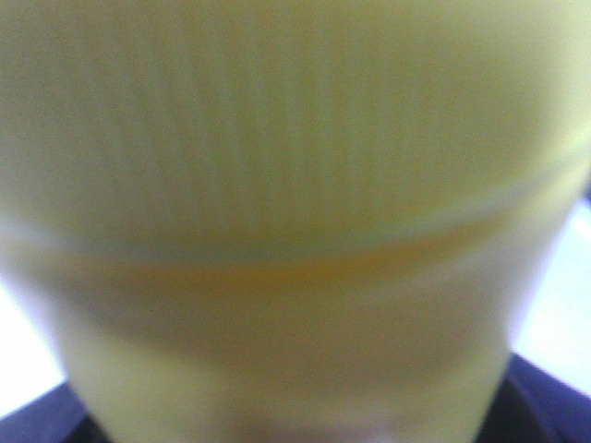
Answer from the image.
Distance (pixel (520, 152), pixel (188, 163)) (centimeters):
23.1
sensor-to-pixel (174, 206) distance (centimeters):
14.1
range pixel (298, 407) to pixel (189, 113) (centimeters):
9.2
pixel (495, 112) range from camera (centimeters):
22.8
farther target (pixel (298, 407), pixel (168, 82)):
pixel (168, 82)
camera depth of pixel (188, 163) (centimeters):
13.9
